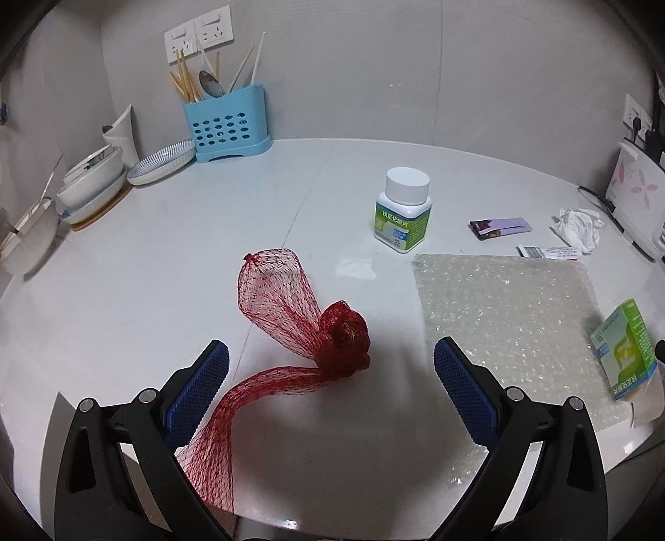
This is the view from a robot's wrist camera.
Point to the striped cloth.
I don't see the striped cloth anywhere in the frame.
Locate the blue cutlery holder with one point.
<226, 125>
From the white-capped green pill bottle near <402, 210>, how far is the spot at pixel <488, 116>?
Straight line: 38.3 centimeters.
